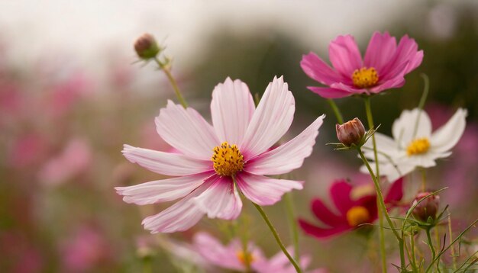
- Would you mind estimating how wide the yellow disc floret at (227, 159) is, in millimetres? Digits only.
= 13
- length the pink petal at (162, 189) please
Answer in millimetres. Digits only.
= 39
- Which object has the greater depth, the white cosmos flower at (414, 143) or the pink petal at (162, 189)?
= white cosmos flower
